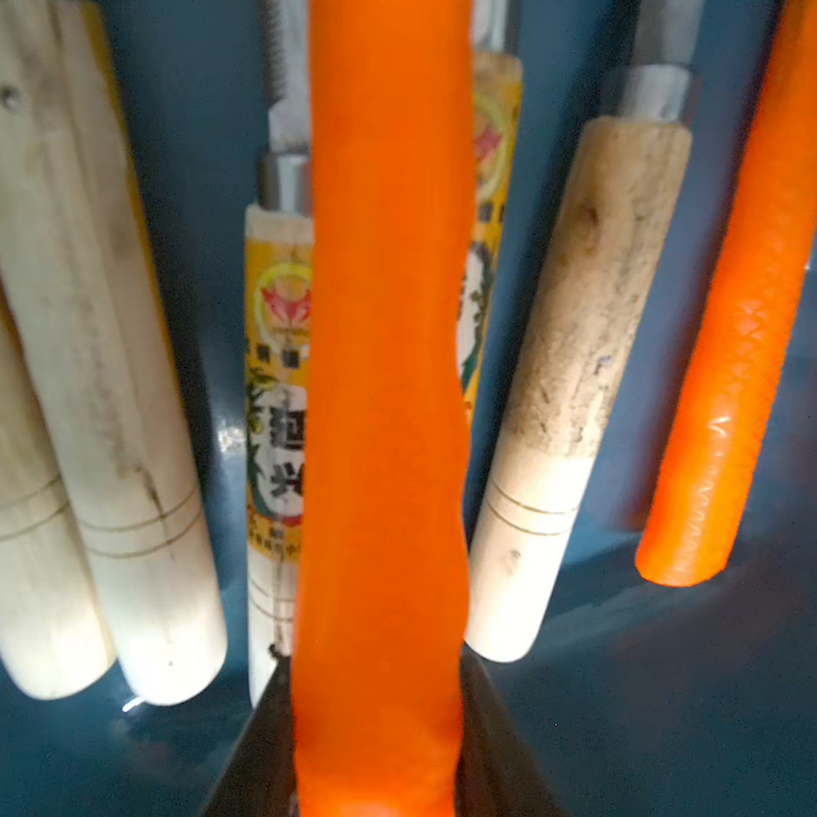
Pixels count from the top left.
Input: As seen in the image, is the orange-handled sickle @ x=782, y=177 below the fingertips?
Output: no
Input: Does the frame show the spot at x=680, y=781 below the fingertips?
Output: yes
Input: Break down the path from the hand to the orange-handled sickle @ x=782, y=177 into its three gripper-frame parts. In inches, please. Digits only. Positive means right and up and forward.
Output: (3.6, 3.2, 2.2)
